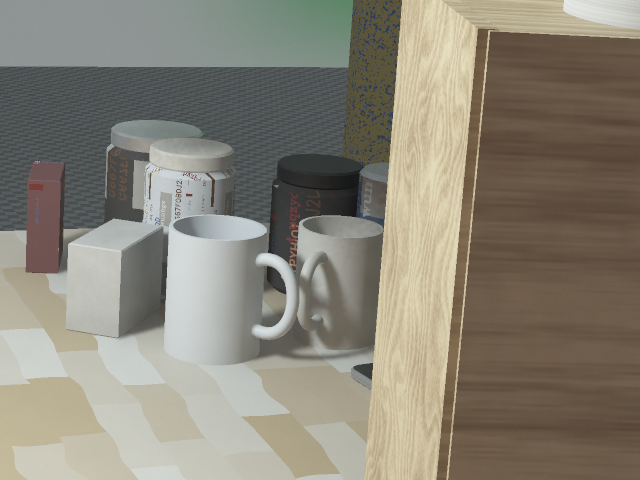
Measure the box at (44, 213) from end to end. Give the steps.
True span ≈ 10.3 cm
Edge pixels: (43, 272), (46, 162)
Span in the image = √((46 - 43)² + (272 - 162)²) = 110 px
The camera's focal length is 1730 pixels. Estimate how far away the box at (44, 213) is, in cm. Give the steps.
Distance from the camera = focal length × true span / span in the image = 1730 × 10.3 / 110 = 162.0 cm
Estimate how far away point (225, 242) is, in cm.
131.2
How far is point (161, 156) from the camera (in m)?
1.445
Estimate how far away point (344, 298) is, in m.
1.381
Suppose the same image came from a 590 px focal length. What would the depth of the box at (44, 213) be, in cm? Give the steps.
Distance from the camera = focal length × true span / span in the image = 590 × 10.3 / 110 = 55.2 cm
